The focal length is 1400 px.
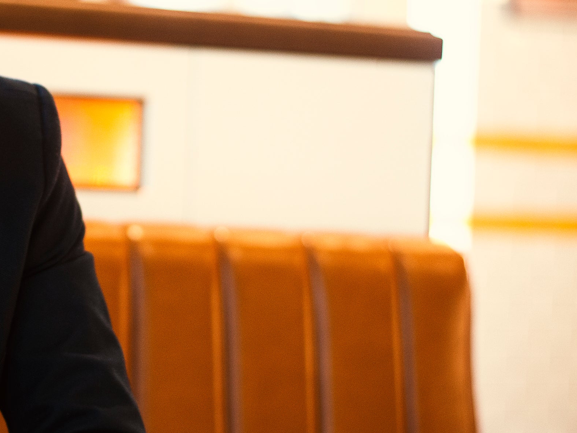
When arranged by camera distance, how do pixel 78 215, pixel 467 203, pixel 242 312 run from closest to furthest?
1. pixel 78 215
2. pixel 242 312
3. pixel 467 203

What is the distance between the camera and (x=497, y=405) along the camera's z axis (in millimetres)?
5028

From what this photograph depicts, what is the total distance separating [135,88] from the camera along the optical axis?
77.9 inches

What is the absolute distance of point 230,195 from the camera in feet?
6.83

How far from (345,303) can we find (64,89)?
1.60 feet

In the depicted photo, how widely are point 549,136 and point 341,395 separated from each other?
3387mm

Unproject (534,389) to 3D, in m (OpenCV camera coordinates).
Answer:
(0.85, 0.60, 5.07)

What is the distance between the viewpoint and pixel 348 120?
2125mm

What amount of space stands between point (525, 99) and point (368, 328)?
3290mm

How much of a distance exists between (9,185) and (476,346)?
3.74 meters

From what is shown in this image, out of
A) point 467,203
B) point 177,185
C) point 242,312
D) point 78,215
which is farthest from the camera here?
point 467,203

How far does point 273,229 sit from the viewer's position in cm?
188

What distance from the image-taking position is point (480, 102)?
4911mm

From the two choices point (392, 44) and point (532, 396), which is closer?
point (392, 44)

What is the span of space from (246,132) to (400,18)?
8.45 ft

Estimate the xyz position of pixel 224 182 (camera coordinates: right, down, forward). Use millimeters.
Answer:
(-95, -50, 2079)

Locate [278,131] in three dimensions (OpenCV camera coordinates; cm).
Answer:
(-1, -13, 209)

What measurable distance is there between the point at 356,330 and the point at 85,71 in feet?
1.70

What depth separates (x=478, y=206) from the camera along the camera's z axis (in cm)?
492

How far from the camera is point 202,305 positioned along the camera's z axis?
1.71 m

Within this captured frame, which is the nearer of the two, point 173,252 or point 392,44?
point 173,252

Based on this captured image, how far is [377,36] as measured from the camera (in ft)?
6.85

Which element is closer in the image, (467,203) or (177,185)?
(177,185)
